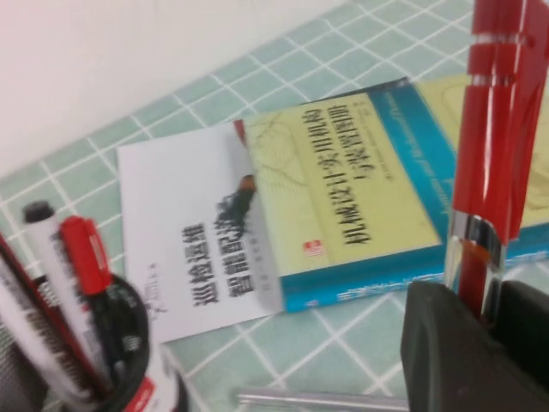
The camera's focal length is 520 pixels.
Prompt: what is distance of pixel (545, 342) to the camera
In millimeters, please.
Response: Approximately 95mm.

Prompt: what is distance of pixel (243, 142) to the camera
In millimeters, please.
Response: Approximately 464mm.

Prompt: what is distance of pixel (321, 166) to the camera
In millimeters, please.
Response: Approximately 399mm.

